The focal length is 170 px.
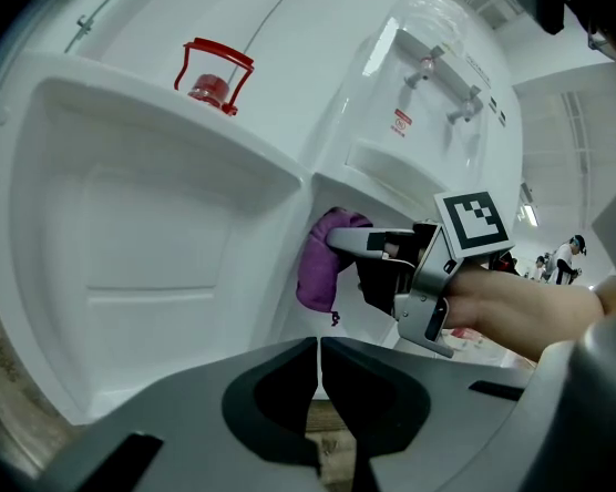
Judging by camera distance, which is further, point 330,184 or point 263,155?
point 330,184

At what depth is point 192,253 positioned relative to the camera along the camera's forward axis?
154mm

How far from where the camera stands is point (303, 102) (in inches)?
12.84

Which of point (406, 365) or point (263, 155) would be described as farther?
point (263, 155)

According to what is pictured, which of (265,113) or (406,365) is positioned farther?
(265,113)

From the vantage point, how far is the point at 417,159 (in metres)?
0.224

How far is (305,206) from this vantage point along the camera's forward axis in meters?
0.203

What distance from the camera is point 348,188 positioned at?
19.7 cm

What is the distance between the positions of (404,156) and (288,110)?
30.2 cm

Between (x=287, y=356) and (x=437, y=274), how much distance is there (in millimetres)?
132

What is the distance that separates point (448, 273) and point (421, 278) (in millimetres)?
23

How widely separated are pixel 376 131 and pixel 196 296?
0.320 metres

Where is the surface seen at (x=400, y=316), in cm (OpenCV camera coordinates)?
(8.8, 6.7, 13.8)

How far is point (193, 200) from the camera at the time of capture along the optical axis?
0.456 ft

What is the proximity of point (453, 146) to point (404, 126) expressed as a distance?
12.6cm

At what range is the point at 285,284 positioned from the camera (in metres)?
0.233

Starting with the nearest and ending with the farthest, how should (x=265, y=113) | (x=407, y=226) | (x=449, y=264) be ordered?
(x=449, y=264)
(x=407, y=226)
(x=265, y=113)

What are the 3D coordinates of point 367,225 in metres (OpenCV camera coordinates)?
(0.078, -0.028, 0.214)

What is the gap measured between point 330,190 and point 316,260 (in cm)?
9.5

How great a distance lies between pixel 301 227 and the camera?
0.701ft

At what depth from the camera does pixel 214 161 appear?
0.138 m

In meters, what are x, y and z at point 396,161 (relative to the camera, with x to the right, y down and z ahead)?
(0.100, -0.099, 0.168)

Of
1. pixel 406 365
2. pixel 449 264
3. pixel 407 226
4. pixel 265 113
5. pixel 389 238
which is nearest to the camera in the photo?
pixel 406 365
